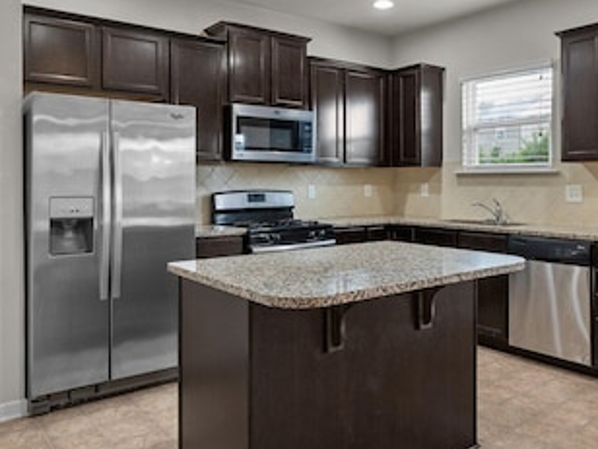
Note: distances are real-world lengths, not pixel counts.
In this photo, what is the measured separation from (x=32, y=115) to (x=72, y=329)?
121cm

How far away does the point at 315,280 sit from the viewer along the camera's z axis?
2007 millimetres

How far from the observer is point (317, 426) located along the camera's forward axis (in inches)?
86.9

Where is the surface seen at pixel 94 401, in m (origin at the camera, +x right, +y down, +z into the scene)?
(-1.17, 1.01, 3.61)

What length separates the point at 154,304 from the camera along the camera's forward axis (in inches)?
147

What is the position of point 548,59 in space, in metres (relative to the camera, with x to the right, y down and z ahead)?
(2.00, -1.32, 4.41)

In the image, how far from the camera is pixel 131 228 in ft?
11.8

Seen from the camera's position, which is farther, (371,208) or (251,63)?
(371,208)

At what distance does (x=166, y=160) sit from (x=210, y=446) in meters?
1.90

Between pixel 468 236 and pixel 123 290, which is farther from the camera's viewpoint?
pixel 468 236

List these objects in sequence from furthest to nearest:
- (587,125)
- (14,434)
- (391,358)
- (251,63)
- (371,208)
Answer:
(371,208)
(251,63)
(587,125)
(14,434)
(391,358)

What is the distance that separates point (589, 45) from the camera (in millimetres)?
3795

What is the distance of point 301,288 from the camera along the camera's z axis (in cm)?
186

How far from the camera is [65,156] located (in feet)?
11.0

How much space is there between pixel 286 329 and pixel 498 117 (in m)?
3.56

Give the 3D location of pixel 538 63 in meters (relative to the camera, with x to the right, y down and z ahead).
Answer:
(1.95, -1.31, 4.47)

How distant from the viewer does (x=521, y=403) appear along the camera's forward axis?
332cm

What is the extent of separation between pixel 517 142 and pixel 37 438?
3.93m

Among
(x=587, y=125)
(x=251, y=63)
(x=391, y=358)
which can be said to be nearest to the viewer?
(x=391, y=358)

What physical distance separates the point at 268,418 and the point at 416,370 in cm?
75

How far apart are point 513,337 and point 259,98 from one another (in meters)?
2.65

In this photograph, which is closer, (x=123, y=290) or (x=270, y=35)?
(x=123, y=290)

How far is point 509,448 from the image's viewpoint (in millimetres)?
2766
